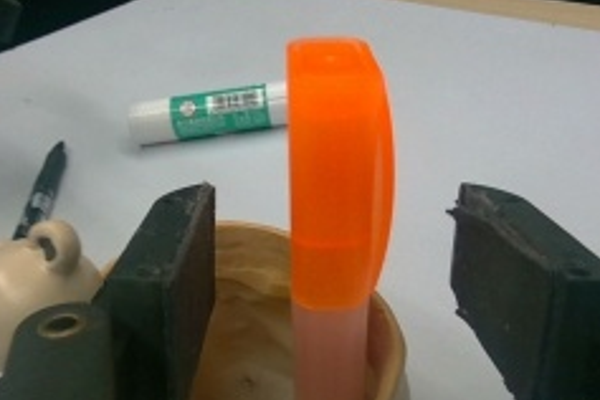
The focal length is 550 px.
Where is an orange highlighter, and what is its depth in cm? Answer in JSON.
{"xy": [335, 89], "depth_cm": 7.7}
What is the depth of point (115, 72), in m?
0.43
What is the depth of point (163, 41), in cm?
46.9
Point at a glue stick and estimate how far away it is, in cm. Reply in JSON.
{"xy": [236, 110], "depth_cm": 31.0}
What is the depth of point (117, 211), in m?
0.28
